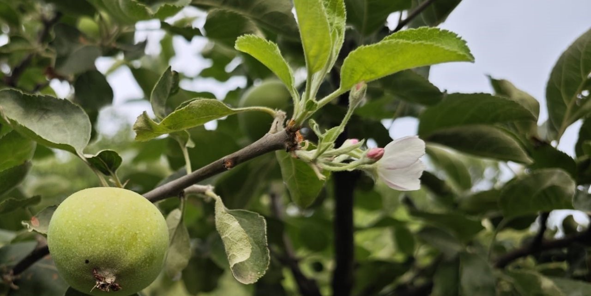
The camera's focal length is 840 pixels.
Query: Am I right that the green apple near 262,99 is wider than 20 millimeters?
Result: yes
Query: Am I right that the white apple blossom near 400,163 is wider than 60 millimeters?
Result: no
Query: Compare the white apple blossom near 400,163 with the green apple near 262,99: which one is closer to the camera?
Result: Out of the white apple blossom near 400,163 and the green apple near 262,99, closest to the camera is the white apple blossom.
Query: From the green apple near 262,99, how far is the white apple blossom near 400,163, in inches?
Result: The segment joining the green apple near 262,99 and the white apple blossom near 400,163 has a length of 8.4 inches.
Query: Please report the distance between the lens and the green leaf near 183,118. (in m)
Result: The green leaf near 183,118 appears at a camera distance of 0.419 meters.
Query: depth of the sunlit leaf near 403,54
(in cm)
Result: In camera coordinates, the sunlit leaf near 403,54 has a depth of 39.8 centimeters.
